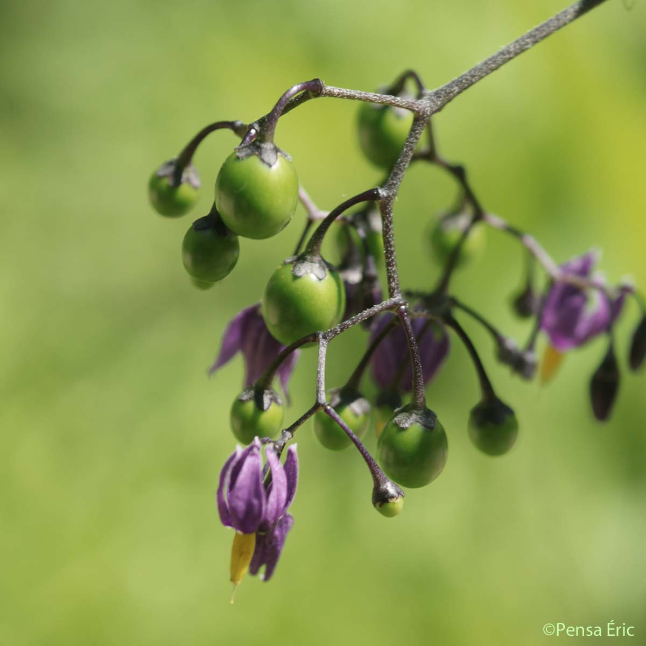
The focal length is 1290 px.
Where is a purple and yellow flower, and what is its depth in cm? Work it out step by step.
Pixel: (256, 507)
Opposite edges: (252, 573), (258, 439)
Apparent span = √((258 − 252)² + (573 − 439)²) = 134 px
Real span ≈ 1.1 cm
Distance = focal length × real span / apparent span = 1290 × 1.1 / 134 = 10.6 cm
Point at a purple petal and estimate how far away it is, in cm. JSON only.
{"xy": [246, 491], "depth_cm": 10.9}
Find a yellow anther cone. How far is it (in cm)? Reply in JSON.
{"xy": [241, 556], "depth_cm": 11.1}
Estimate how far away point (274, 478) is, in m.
0.11
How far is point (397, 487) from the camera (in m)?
0.11
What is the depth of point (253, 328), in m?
0.13
